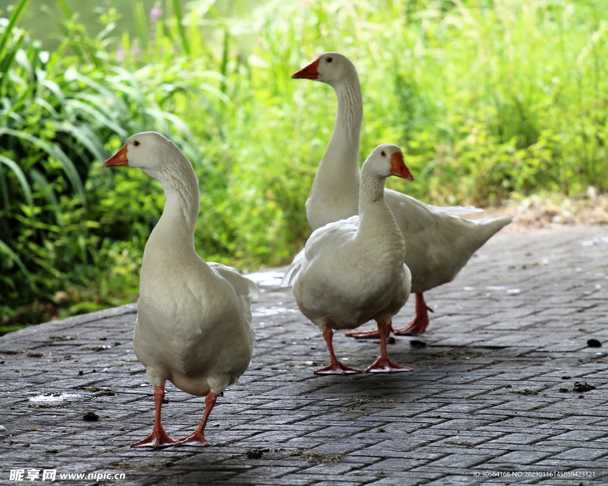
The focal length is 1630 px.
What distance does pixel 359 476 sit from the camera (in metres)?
6.47

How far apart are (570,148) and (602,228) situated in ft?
8.75

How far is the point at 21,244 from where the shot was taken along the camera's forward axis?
15.4 m

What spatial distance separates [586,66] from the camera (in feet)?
71.7

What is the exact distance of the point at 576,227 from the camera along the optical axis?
18.6 m

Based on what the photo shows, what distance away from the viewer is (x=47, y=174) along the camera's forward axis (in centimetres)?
1711

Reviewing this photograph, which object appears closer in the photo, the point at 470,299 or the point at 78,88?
the point at 470,299

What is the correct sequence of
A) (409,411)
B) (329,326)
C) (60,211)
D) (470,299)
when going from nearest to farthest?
(409,411)
(329,326)
(470,299)
(60,211)

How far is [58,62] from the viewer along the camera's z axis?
19234 millimetres

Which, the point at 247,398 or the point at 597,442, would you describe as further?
the point at 247,398

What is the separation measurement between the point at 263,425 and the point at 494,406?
1.19 metres

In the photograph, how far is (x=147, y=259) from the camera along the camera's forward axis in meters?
7.14

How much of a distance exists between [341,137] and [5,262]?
4.77 meters

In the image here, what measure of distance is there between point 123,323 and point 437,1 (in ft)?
59.0

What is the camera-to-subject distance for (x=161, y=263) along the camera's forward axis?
7047 mm

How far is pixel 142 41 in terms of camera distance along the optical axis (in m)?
24.7

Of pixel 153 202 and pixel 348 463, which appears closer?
pixel 348 463

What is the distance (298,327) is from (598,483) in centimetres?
592

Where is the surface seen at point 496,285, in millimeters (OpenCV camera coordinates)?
(1652, 367, 13992)

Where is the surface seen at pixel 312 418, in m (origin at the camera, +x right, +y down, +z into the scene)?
(0.04, 0.86, 8.04)

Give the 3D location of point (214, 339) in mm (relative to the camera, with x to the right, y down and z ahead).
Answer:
(-393, 423, 7172)

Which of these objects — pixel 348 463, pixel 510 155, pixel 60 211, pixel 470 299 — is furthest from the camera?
pixel 510 155

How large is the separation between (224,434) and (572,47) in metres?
15.4
